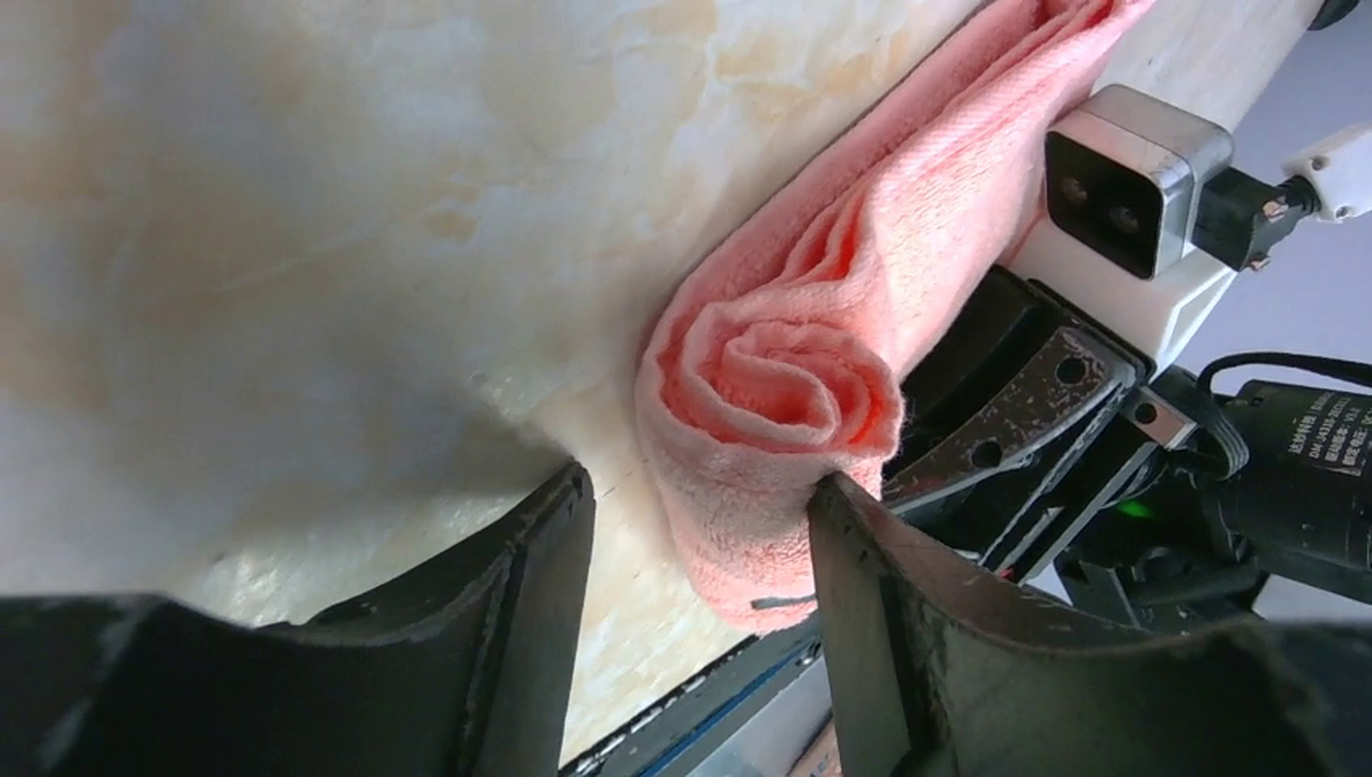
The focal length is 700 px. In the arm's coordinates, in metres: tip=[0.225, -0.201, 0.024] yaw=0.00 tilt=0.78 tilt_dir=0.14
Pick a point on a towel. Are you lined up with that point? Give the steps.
Towel: at (813, 311)
Going straight down, the gripper lands at: (639, 432)
Offset right in the picture ~ 0.030 m
Offset up in the picture ~ 0.030 m
Picture right, in the arm's axes = (cos(yaw), sin(yaw)) = (cos(0.00), sin(0.00)) = (1.000, 0.000)
Picture up, in the arm's axes = (-sin(yaw), cos(yaw)) = (0.000, 1.000)
Move = offset right * picture right + offset up * picture up = 0.030 * (1.000, 0.000) + 0.030 * (0.000, 1.000) = (0.030, 0.030) m
New position = tip + move = (0.225, -0.201) + (0.030, 0.030) = (0.255, -0.171) m
Distance to move = sqrt(0.030**2 + 0.030**2) = 0.042 m
Lined up (within 0.02 m)? 0.042 >= 0.02, so no
